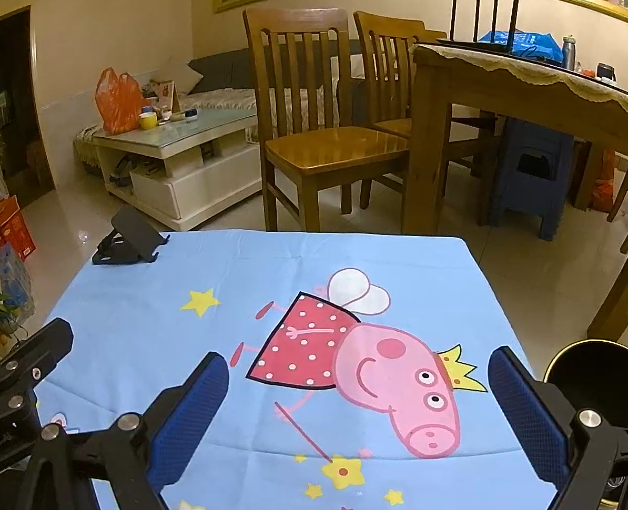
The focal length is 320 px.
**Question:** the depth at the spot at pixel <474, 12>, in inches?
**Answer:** 58.9

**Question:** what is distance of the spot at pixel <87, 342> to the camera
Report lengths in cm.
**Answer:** 32.7

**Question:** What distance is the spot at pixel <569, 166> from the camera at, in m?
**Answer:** 1.031

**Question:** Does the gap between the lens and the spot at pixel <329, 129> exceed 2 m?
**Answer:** no

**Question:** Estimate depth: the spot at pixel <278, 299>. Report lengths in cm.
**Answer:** 37.3

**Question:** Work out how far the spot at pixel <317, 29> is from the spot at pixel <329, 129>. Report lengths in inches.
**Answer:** 16.2

